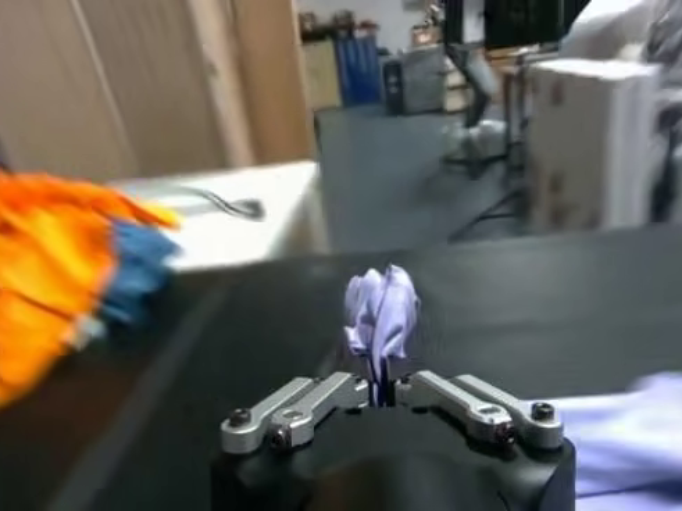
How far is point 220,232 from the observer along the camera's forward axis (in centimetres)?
81.7

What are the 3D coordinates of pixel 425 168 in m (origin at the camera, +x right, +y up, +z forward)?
(0.709, 0.720, 3.776)

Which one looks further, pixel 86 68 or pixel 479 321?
pixel 86 68

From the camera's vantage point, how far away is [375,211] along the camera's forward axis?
306.7 cm

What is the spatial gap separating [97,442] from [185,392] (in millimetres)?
78

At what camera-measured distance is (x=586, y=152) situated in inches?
51.79

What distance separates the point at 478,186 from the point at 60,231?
292.9 cm

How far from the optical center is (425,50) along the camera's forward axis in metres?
5.637

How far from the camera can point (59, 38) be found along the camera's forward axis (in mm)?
1805

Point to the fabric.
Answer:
(381, 318)

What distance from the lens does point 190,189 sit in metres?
1.115

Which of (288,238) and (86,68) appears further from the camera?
(86,68)

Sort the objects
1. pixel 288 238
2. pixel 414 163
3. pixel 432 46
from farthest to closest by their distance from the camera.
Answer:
pixel 432 46
pixel 414 163
pixel 288 238

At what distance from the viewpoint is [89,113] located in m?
1.924

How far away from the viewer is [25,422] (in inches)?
16.97

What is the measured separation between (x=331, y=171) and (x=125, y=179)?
7.598ft

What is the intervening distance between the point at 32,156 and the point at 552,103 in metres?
2.081

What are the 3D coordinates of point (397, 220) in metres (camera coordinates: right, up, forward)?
(0.363, 0.223, 2.875)
